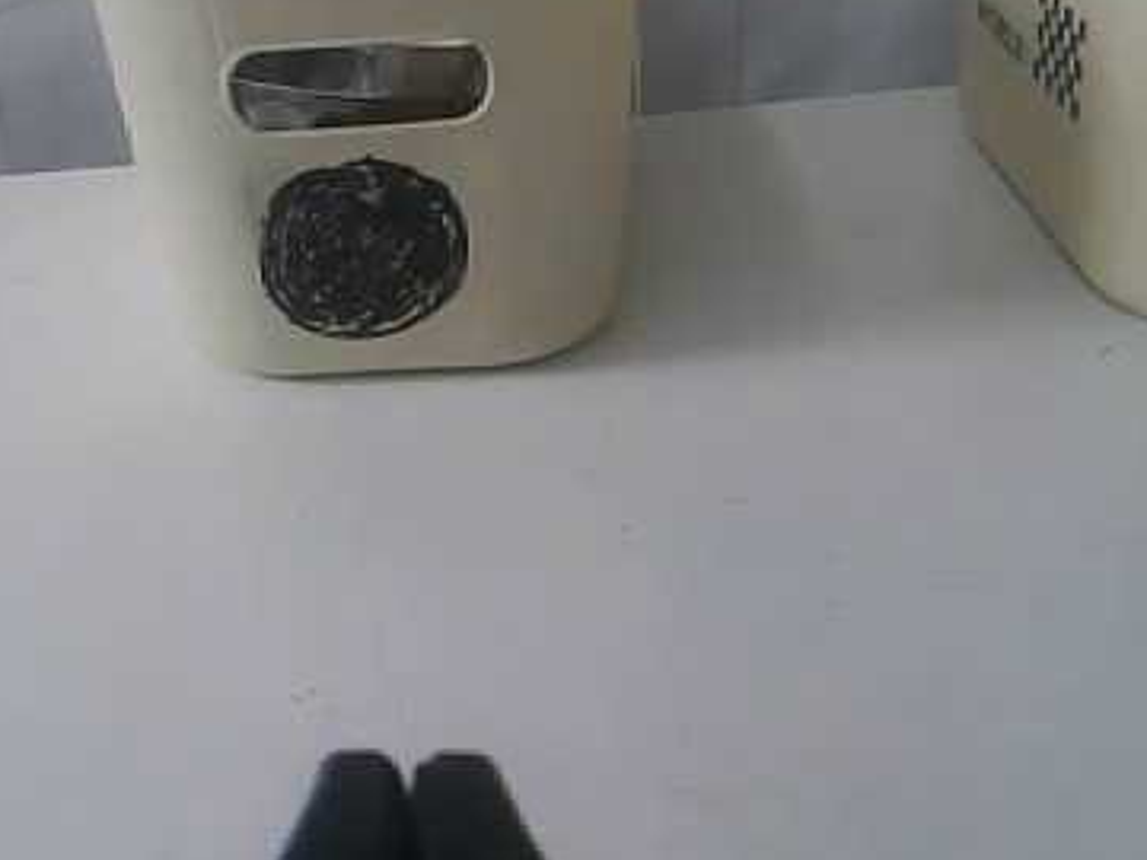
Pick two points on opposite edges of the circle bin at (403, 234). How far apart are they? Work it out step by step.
Physical size ≈ 15.7 cm
Edge pixels: (118, 94), (633, 64)
Apparent size = √((633 − 118)² + (94 − 64)²) = 516 px
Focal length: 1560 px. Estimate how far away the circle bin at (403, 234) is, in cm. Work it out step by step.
Depth = focal length × physical size ÷ apparent size = 1560 × 15.7 ÷ 516 = 47.5 cm
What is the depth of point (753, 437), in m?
0.478
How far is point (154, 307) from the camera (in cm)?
59.5
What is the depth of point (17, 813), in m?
0.368
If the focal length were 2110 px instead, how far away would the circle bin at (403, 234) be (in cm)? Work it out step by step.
Depth = focal length × physical size ÷ apparent size = 2110 × 15.7 ÷ 516 = 64.2 cm
